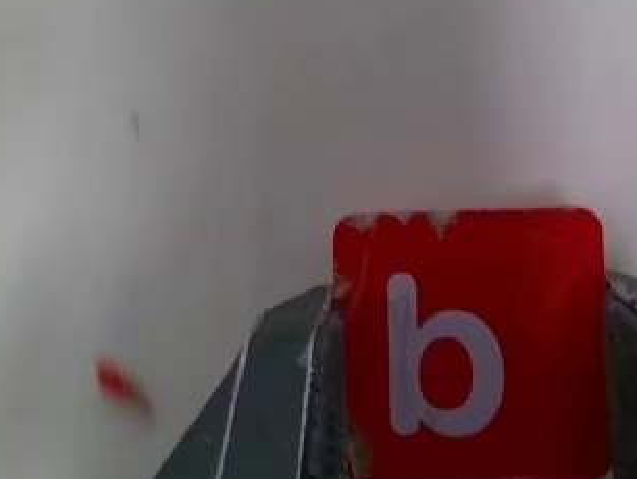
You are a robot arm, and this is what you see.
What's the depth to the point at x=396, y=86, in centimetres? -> Looks like 11cm.
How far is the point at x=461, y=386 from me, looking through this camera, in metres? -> 0.09m, roughly.
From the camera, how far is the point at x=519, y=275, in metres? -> Maybe 0.09m.
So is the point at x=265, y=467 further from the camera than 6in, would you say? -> no
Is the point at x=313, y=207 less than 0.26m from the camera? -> yes
